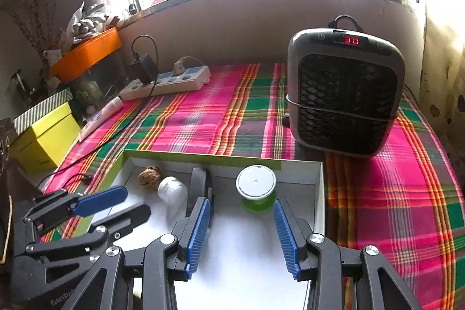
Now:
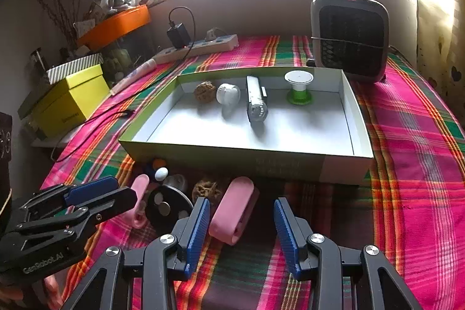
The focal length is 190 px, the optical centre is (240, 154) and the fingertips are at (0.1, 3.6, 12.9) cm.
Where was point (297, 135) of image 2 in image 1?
[244, 267]
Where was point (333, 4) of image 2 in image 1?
[319, 53]
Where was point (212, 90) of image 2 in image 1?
[155, 181]
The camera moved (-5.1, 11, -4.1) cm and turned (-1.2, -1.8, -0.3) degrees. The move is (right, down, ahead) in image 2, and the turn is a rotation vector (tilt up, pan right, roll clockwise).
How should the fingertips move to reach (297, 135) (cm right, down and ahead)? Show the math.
Same point in image 1: (244, 267)
Lens distortion: too large to triangulate
Depth by eye ≈ 18.4 cm
Right of the camera ≈ 5.7 cm
Down from the camera ≈ -1.9 cm
From the fingertips = (right, down, depth) - fingertips = (5.7, -1.9, 18.4) - (0.1, 3.6, 12.9) = (5.6, -5.5, 5.5) cm
Between the fingers? no
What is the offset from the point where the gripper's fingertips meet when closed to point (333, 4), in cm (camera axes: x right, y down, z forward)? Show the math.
Same point in image 1: (319, 53)
Lens distortion: too large to triangulate
Depth by eye ≈ 16.8 cm
Right of the camera ≈ 12.3 cm
Down from the camera ≈ -19.6 cm
From the fingertips = (right, down, depth) - fingertips = (12.3, -19.6, 16.8) - (0.1, 3.6, 12.9) = (12.2, -23.2, 3.9) cm
Between the fingers? no
